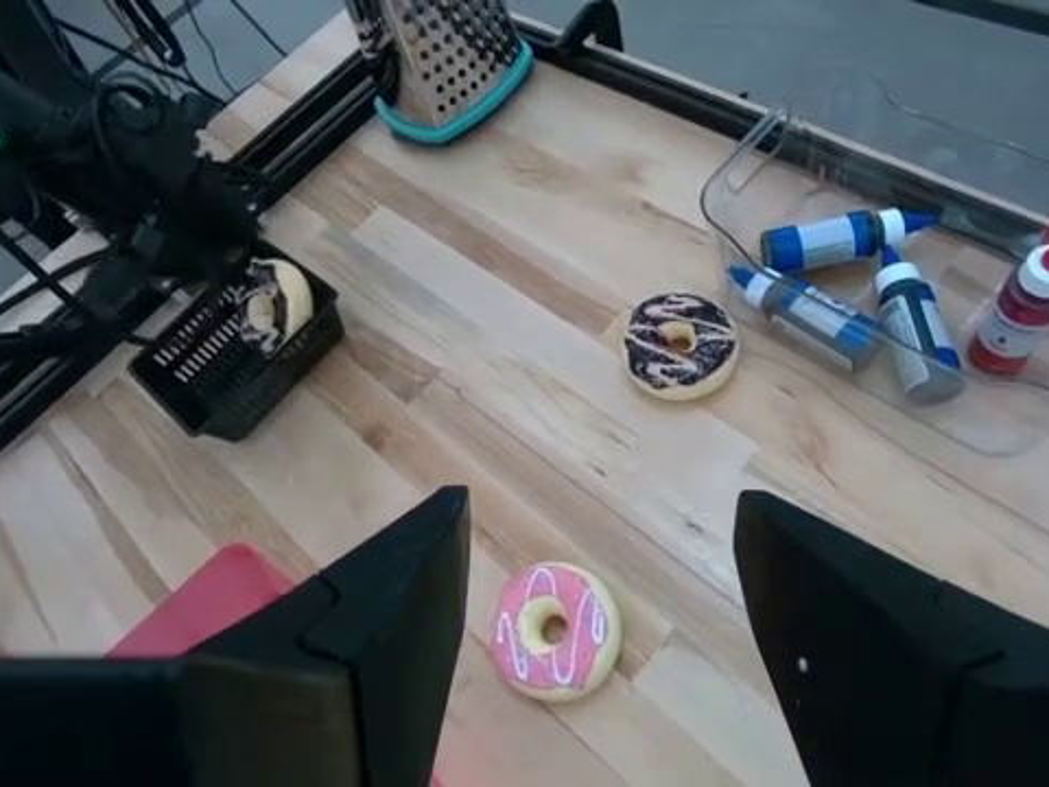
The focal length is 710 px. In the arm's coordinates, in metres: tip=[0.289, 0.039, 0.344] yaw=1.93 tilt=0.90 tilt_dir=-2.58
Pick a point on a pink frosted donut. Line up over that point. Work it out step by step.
Pink frosted donut: at (554, 645)
Going straight down, the gripper lands at: (708, 727)
Gap right in the image ≈ -0.085 m
Gap up in the image ≈ 0.043 m
Image right, in the arm's axes = (cos(yaw), sin(yaw)) = (cos(1.93), sin(1.93)) = (-0.352, 0.936)
Image up, in the arm's axes = (-sin(yaw), cos(yaw)) = (-0.936, -0.352)
Move = gap right × image right + gap up × image up = -0.085 × (-0.352, 0.936) + 0.043 × (-0.936, -0.352) = (-0.010, -0.095) m
Target = tip + move = (0.289, 0.039) + (-0.010, -0.095) = (0.279, -0.056) m
Length of the move = √((-0.010)² + (-0.095)²) = 0.096 m
Lined up before moving (within 0.02 m)? 0.096 ≥ 0.02, so no
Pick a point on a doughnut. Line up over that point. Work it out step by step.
Doughnut: at (680, 335)
Going straight down, the gripper lands at: (708, 727)
Gap right in the image ≈ 0.009 m (as if seen from straight overhead; perspective puts the point's pixel left of the landing spot)
Gap up in the image ≈ 0.254 m
Image right, in the arm's axes = (cos(yaw), sin(yaw)) = (cos(1.93), sin(1.93)) = (-0.352, 0.936)
Image up, in the arm's axes = (-sin(yaw), cos(yaw)) = (-0.936, -0.352)
Move = gap right × image right + gap up × image up = 0.009 × (-0.352, 0.936) + 0.254 × (-0.936, -0.352) = (-0.241, -0.081) m
Target = tip + move = (0.289, 0.039) + (-0.241, -0.081) = (0.048, -0.042) m
Length of the move = √((-0.241)² + (-0.081)²) = 0.254 m
Lined up before moving (within 0.02 m)? 0.254 ≥ 0.02, so no
